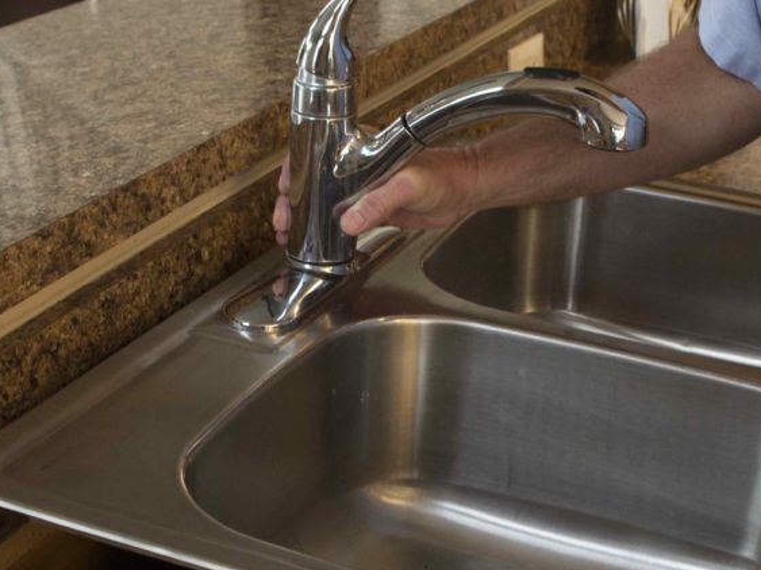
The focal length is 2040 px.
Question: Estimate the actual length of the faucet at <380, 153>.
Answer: 0.28 metres.

